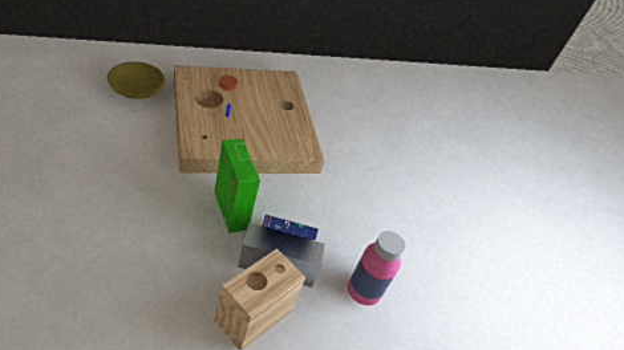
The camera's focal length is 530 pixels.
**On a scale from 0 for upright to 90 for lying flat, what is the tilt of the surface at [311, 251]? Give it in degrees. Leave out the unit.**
90

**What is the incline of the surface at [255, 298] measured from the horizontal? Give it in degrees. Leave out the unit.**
0

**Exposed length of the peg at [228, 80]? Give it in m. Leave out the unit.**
0.009

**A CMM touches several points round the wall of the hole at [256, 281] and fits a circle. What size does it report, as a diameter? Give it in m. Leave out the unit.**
0.022

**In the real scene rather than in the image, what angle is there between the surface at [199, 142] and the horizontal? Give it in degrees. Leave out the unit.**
3

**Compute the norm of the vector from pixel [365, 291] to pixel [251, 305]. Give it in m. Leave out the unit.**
0.153

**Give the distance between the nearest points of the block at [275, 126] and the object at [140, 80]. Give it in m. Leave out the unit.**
0.015

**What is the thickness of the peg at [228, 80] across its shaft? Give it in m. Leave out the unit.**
0.028

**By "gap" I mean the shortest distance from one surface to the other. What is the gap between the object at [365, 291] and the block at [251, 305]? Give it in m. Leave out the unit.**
0.076

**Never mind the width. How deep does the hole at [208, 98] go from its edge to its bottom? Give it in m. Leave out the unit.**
0.022

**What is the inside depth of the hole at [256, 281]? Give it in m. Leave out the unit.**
0.012

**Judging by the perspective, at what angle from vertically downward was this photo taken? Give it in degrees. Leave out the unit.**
46

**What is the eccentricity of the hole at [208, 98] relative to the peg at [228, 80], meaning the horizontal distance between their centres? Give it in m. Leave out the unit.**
0.047

